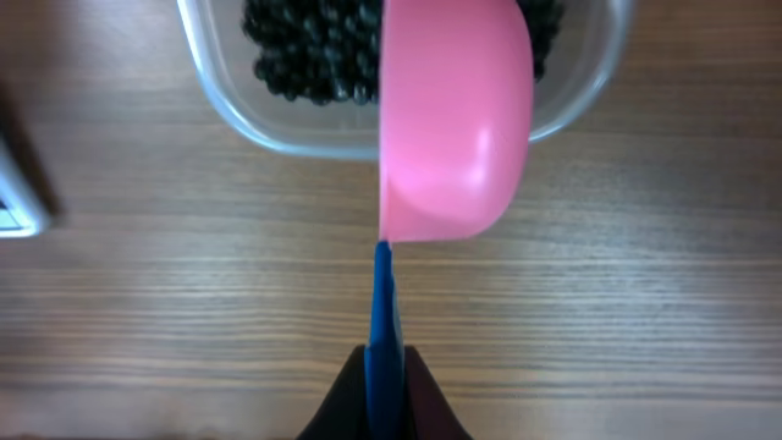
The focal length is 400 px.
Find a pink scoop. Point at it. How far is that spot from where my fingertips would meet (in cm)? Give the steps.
Where the fingertips would meet: pixel (386, 364), depth ~ 9.5 cm
Pink scoop: pixel (457, 49), depth ~ 9.5 cm
Forward = object depth - fingertip depth = 9.5 - 9.5 = 0.0 cm
Right of the fingertips ~ 1.7 cm
Down from the fingertips ~ -7.6 cm
Distance = sqrt(forward**2 + right**2 + down**2) = sqrt(0.0**2 + 1.7**2 + (-7.6)**2) = 7.8 cm
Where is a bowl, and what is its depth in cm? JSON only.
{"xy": [299, 128], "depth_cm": 17.0}
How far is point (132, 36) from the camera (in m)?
0.218
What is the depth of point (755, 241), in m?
0.252
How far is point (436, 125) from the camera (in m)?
0.095
